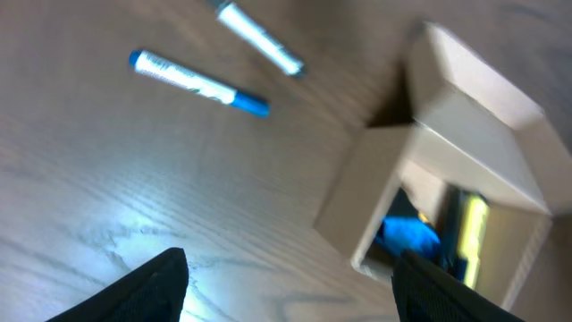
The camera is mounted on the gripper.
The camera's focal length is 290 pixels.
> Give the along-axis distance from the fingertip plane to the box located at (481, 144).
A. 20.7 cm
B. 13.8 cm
A
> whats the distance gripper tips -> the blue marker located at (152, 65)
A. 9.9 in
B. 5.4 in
A
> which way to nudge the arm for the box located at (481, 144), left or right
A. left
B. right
B
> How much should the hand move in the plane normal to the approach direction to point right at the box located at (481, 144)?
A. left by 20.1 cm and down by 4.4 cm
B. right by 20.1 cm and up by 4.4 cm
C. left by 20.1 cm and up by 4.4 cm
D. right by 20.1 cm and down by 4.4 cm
D
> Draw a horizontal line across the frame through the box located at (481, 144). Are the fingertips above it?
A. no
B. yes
A
